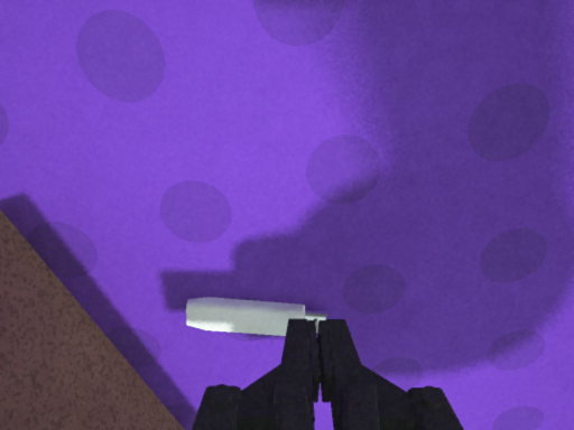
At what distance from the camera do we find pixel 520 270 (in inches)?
4.64

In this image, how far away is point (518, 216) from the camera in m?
0.11

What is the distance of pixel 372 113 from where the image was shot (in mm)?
95

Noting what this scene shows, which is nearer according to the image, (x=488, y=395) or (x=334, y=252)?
(x=334, y=252)

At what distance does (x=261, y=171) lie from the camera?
0.333ft

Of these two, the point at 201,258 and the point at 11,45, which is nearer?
the point at 11,45

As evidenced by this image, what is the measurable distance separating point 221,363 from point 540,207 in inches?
4.36

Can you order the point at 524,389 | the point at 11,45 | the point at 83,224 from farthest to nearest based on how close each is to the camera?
the point at 524,389, the point at 83,224, the point at 11,45

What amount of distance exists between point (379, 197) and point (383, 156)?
0.01 m

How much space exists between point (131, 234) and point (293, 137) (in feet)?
0.17

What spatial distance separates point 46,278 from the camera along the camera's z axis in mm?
113

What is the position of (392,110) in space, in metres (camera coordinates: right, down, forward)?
(0.025, -0.025, 0.094)

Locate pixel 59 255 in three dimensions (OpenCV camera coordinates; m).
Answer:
(-0.066, 0.012, 0.114)

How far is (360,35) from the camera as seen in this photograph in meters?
0.09

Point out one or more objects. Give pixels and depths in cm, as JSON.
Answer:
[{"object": "plug", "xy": [247, 315], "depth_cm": 11.9}]

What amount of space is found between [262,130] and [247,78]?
0.50 inches

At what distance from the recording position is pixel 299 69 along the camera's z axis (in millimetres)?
90

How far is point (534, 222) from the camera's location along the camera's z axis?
0.11 m
